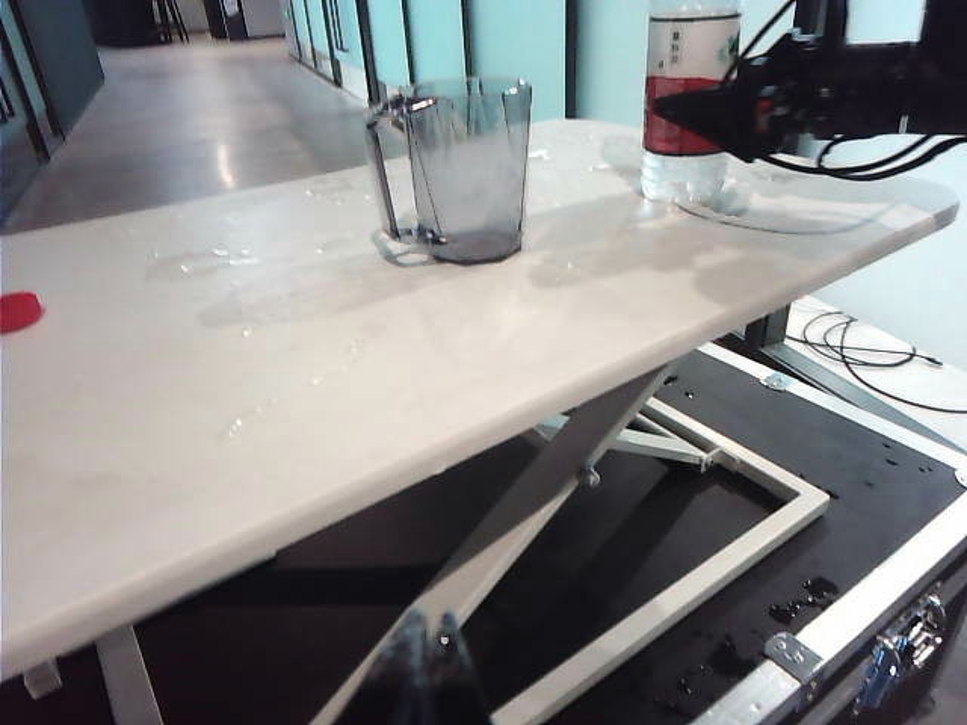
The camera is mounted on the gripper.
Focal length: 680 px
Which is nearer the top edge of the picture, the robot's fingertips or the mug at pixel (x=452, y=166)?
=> The mug at pixel (x=452, y=166) is closer to the top edge than the robot's fingertips.
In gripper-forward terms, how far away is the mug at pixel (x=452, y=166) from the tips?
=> Close to 35.3 centimetres.
